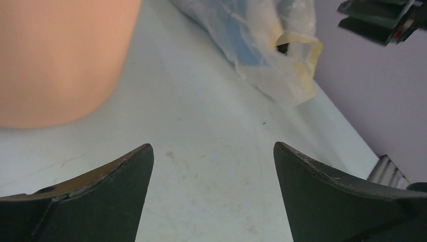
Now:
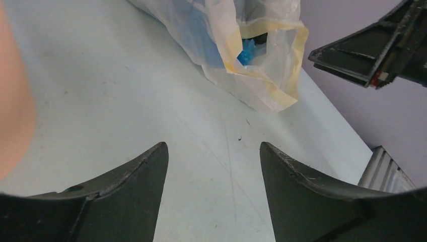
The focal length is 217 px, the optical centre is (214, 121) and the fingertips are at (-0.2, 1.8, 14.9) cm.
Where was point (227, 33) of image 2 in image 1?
[270, 21]
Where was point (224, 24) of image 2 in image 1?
[267, 15]
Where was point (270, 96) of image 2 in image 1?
[297, 81]
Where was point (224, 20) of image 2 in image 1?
[267, 12]
